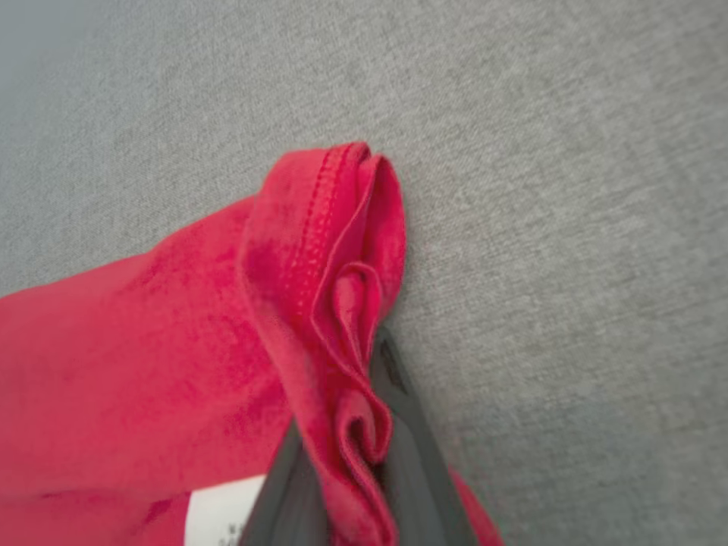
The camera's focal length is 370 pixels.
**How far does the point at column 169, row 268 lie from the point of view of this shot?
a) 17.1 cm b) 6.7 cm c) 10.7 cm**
c

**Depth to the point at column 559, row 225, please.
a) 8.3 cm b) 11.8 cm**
a

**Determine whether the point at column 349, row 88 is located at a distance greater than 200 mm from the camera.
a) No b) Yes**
a

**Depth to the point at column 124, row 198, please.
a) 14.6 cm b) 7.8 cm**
a

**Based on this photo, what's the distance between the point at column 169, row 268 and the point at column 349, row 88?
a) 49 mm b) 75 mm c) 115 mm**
b

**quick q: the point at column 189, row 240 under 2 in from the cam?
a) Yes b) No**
b

